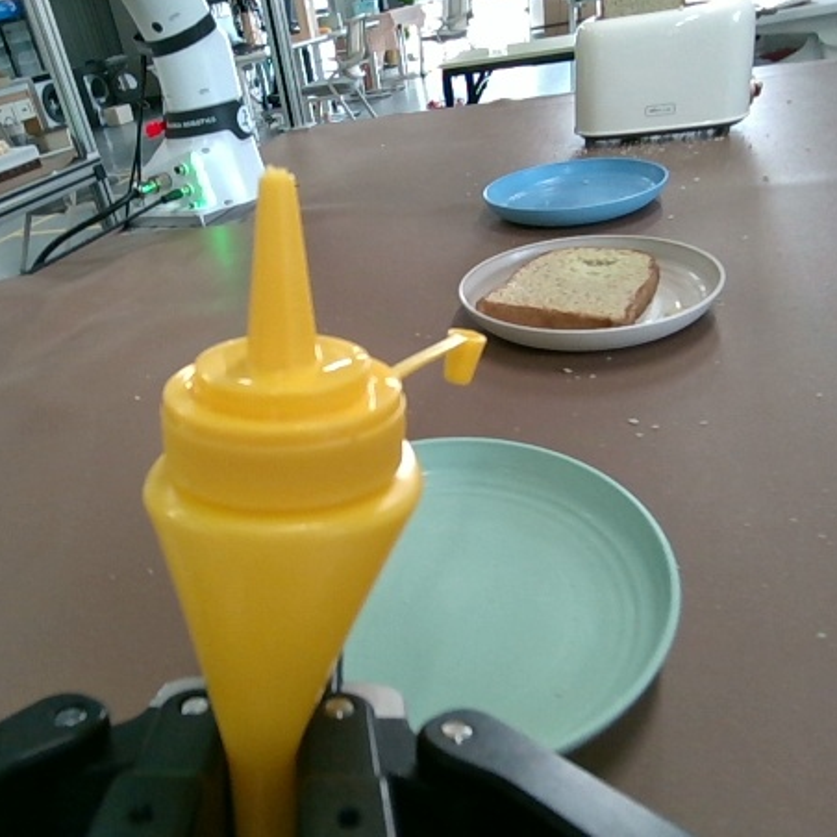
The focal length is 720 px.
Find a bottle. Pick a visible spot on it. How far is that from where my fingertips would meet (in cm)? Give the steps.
Where the fingertips would meet: at (302, 656), depth: about 16.4 cm
Bottle: at (280, 486), depth: about 9.5 cm
Forward = object depth - fingertip depth = 9.5 - 16.4 = -6.9 cm
Right of the fingertips: about 0.2 cm
Down from the fingertips: about -4.8 cm
Straight-line distance = sqrt(forward^2 + right^2 + down^2) = sqrt((-6.9)^2 + 0.2^2 + (-4.8)^2) = 8.4 cm
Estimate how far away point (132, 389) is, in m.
0.585
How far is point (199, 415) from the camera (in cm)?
9.7
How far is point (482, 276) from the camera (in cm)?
61.4
